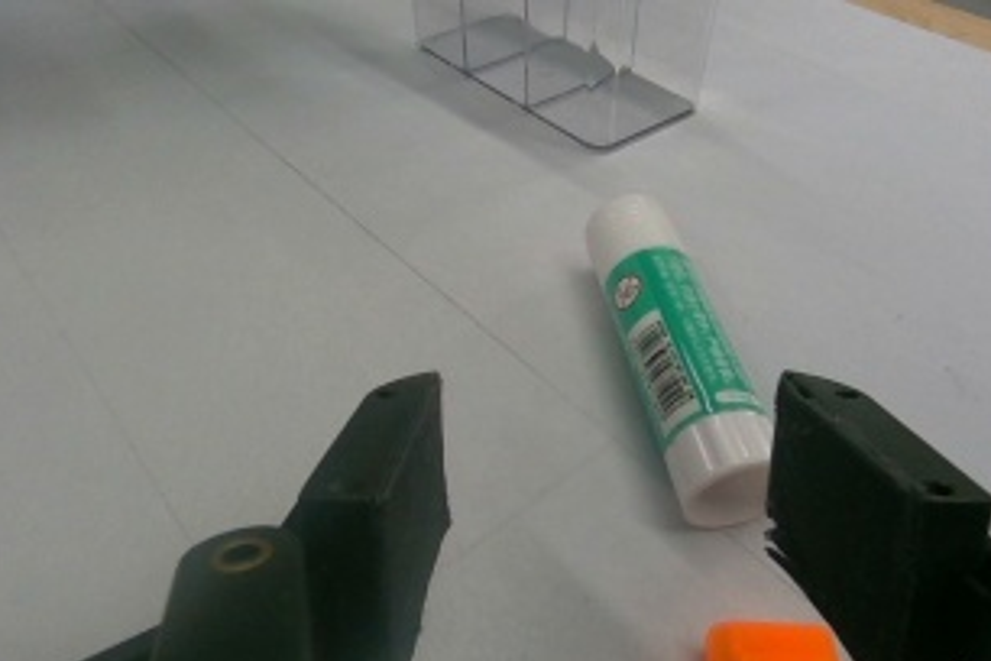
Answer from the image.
Estimate the glue stick's real width, not how big it looks in the image.
A) 0.02 m
B) 0.01 m
Answer:
A
